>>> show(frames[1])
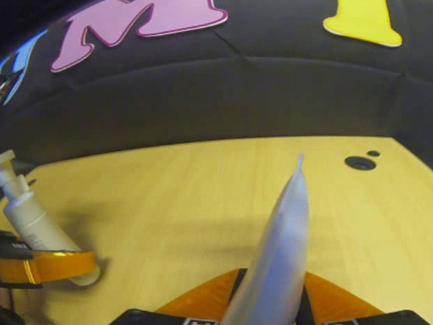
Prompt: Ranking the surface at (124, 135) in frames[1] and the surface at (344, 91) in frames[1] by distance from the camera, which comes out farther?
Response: The surface at (124, 135) in frames[1]

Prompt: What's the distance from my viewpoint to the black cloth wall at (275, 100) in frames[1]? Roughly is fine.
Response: About 38 cm

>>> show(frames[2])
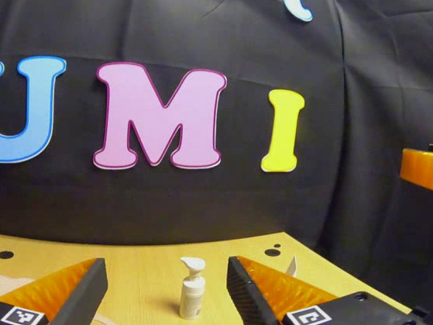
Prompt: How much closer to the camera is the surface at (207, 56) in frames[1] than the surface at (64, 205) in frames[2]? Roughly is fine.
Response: 29 cm

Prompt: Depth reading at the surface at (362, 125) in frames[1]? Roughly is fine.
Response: About 38 cm

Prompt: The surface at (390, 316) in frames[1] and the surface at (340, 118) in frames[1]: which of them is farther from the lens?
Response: The surface at (340, 118) in frames[1]

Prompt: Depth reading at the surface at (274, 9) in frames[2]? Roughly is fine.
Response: About 77 cm

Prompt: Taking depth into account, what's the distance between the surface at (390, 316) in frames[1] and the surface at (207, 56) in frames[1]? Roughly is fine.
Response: About 43 cm

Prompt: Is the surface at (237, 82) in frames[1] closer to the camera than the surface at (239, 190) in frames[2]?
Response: Yes

